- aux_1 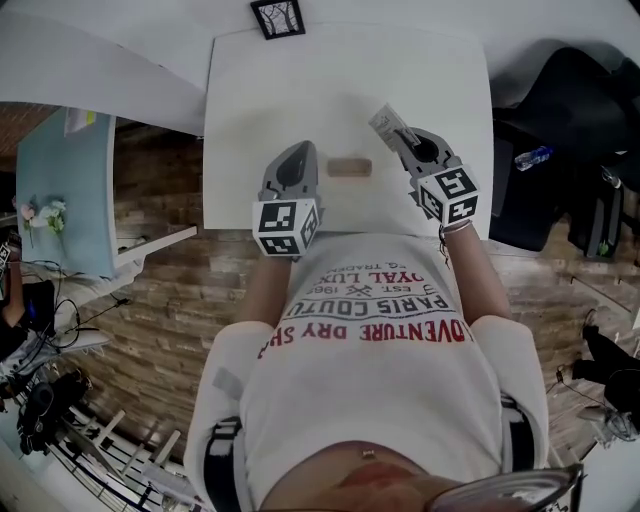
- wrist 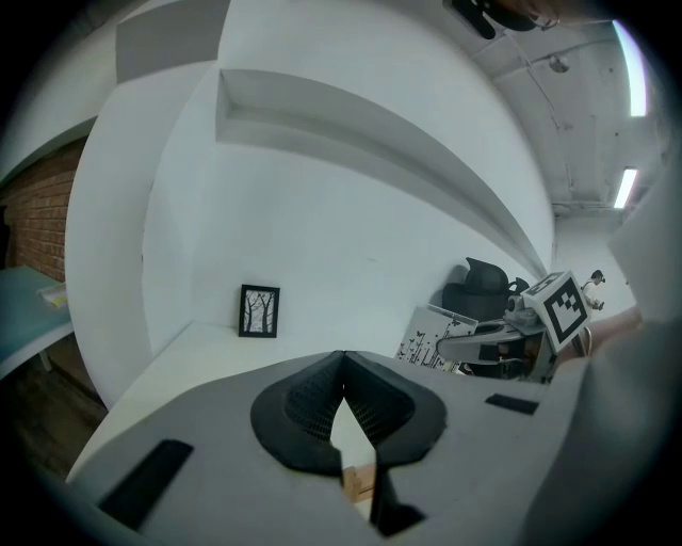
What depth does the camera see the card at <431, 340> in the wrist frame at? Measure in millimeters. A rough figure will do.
193
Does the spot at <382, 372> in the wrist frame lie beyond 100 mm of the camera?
No
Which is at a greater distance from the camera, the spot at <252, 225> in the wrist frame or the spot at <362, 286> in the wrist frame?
spot at <362, 286> in the wrist frame
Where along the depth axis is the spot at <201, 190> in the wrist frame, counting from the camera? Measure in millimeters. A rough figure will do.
344
